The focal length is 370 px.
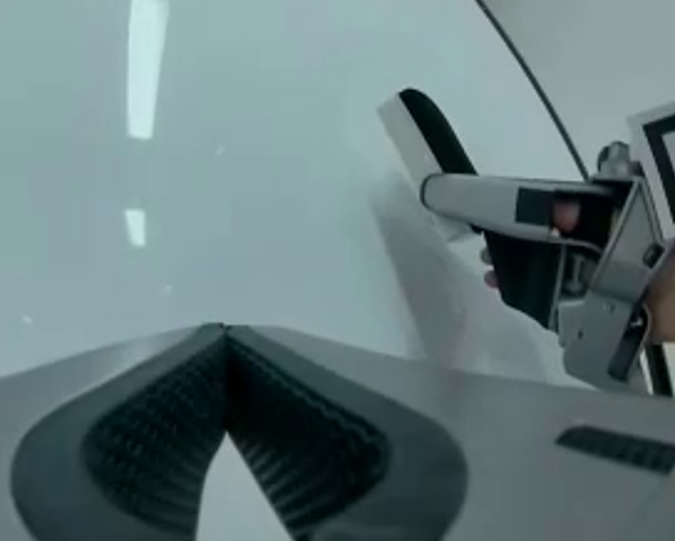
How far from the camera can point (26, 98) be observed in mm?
189

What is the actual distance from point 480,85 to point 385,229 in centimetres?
28.8

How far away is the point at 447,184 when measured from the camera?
0.240m

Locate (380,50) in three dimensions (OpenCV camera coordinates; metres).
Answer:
(0.061, -0.240, 0.383)

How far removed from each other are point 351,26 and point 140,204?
323 mm

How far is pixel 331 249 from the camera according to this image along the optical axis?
0.276 metres

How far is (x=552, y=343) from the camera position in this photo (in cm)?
36.2

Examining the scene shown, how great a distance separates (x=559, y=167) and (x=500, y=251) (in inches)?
11.11

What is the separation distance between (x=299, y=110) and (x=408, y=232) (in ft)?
0.448

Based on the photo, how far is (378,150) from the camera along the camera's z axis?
1.076 ft

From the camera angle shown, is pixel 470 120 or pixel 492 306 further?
pixel 470 120

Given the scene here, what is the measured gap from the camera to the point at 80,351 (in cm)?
18.5

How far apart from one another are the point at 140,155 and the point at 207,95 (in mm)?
80

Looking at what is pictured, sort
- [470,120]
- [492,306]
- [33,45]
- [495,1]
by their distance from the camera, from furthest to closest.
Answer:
1. [495,1]
2. [470,120]
3. [492,306]
4. [33,45]

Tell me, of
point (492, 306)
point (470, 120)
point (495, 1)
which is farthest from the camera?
point (495, 1)

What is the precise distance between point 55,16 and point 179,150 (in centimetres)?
18.5

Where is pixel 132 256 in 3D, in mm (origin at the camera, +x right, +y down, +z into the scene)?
(-123, -3, 210)

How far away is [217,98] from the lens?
0.871ft

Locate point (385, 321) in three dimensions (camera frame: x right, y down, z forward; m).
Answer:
(0.034, 0.036, 0.281)

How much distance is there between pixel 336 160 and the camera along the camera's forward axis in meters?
0.303

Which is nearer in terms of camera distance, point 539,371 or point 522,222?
point 522,222

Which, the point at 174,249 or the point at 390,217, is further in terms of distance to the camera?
the point at 390,217

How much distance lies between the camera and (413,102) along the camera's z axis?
0.901 ft
